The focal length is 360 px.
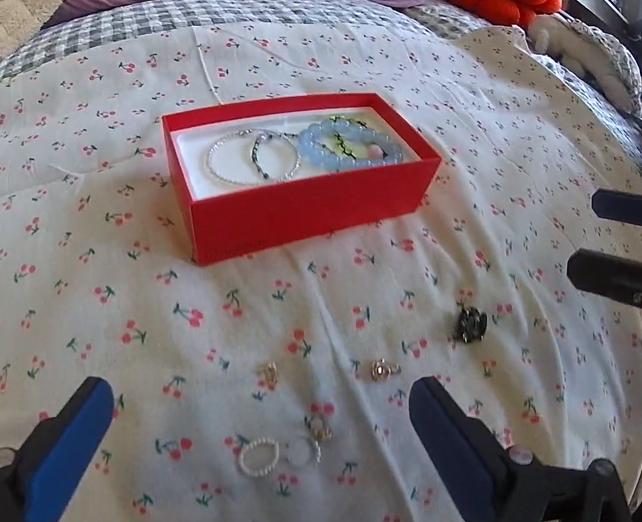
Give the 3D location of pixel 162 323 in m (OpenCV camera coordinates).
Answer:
(-0.087, 0.034, 0.181)

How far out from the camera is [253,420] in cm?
16.7

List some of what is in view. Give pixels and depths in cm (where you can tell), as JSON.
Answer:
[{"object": "pale blue bead bracelet", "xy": [350, 148]}, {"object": "red box", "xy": [303, 206], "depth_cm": 21.2}, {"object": "thin silver bangle", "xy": [251, 159]}]

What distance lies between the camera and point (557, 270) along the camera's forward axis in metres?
0.273

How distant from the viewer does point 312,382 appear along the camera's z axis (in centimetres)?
18.6

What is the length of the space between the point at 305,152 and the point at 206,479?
8.27 inches

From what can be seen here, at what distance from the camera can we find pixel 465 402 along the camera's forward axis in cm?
19.7

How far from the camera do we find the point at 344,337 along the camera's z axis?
8.09 inches

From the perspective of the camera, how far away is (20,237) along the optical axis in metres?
0.189

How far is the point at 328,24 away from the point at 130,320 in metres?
0.441

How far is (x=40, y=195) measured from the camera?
21.5cm

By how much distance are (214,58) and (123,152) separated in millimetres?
166

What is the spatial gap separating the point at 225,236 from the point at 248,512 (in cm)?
15.2

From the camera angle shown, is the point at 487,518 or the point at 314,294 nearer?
the point at 487,518

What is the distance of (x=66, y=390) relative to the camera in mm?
145

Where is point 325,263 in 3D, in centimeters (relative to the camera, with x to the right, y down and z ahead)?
(0.3, 0.1, 22.9)

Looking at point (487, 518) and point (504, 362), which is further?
point (504, 362)

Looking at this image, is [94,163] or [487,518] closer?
[487,518]
